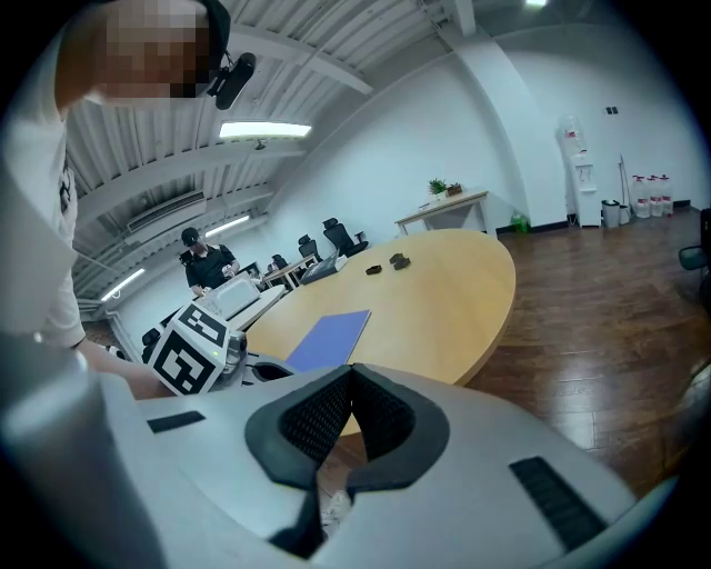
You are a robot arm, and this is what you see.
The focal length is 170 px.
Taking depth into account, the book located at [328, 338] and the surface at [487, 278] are 1.1 ft apart.
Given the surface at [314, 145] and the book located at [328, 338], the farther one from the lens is the surface at [314, 145].
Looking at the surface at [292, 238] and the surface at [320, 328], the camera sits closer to the surface at [320, 328].
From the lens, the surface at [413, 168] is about 7.1 ft away.
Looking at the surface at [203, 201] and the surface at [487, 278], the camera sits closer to the surface at [487, 278].
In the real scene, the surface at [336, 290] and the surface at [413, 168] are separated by 8.3 ft, point to point.
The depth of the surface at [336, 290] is 2.0 ft.
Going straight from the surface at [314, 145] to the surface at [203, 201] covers 7.7 ft.
